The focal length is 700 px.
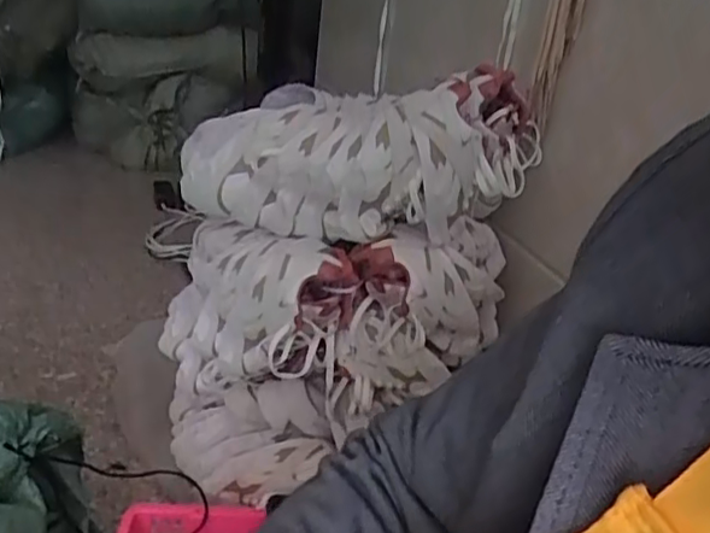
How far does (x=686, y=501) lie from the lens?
202 millimetres

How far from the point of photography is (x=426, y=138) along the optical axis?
67.5 centimetres

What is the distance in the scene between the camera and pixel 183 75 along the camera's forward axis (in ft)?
2.666

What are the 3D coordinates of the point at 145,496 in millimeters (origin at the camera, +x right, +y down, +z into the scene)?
(-285, 312, 959)

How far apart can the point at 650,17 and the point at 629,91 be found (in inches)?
3.05

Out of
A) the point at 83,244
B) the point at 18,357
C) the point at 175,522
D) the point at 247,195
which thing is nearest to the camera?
the point at 247,195

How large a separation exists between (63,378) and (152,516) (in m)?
0.337

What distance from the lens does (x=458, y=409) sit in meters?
0.348

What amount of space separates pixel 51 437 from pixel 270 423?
256 millimetres

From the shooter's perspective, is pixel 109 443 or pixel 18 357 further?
pixel 18 357

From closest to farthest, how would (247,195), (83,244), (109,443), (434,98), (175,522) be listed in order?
1. (434,98)
2. (247,195)
3. (175,522)
4. (109,443)
5. (83,244)

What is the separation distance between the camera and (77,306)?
110.1 cm

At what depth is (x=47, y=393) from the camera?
3.405 ft

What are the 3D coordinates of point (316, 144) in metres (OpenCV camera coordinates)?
(-0.038, -0.120, 0.689)

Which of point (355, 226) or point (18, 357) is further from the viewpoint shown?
point (18, 357)

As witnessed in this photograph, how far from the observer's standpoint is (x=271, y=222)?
76.3 cm

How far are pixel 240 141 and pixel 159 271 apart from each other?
532 millimetres

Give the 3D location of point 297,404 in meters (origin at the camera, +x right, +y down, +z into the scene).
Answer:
(-0.071, 0.171, 0.872)

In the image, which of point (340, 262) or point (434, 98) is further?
point (340, 262)

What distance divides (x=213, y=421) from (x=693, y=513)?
794 millimetres

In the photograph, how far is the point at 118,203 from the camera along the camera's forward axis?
3.732 feet

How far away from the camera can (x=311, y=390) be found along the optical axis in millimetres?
870

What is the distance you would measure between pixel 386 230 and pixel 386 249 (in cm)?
2.0
